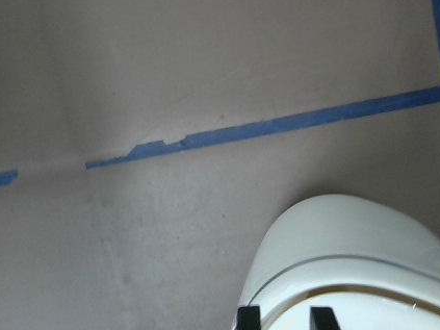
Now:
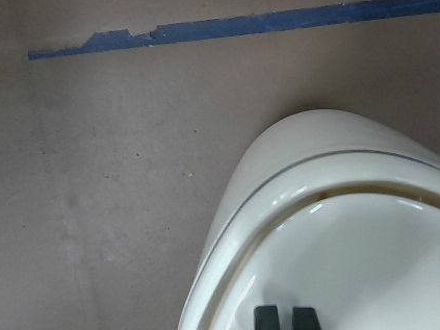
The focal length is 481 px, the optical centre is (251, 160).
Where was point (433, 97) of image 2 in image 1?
[424, 176]
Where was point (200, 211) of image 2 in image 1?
[233, 282]
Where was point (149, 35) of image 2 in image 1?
[180, 143]
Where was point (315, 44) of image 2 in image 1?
[317, 139]
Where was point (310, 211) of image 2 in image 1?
[299, 313]
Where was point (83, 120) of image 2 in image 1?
[132, 213]
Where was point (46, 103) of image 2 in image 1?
[101, 202]
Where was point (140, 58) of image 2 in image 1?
[174, 161]
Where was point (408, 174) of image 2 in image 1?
[372, 281]
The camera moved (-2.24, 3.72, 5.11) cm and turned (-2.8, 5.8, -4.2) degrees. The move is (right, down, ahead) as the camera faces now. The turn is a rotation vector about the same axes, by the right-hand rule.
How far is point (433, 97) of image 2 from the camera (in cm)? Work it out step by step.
In image 1: (424, 176)
Lens distortion: small
Corrected for the turn = (424, 176) rotated by (2.8, -5.8, 4.2) degrees = (370, 163)
Parallax in y = 163 − 97 = 66 px
Pixels from centre = 163 − 160 = 3 px
Depth = (focal length × move down − pixels from centre × move ahead) ÷ parallax = (481 × 3.72 − 3 × 5.11) ÷ 66 = (1789.32 − 15.33) ÷ 66 = 1773.99 ÷ 66 = 26.9 cm
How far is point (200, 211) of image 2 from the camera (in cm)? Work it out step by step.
In image 1: (233, 282)
Lens distortion: small
Corrected for the turn = (233, 282) rotated by (2.8, -5.8, 4.2) degrees = (176, 255)
Parallax in y = 255 − 211 = 44 px
Pixels from centre = 255 − 160 = 95 px
Depth = (focal length × move down − pixels from centre × move ahead) ÷ parallax = (481 × 3.72 − 95 × 5.11) ÷ 44 = (1789.32 − 485.45) ÷ 44 = 1303.87 ÷ 44 = 29.6 cm
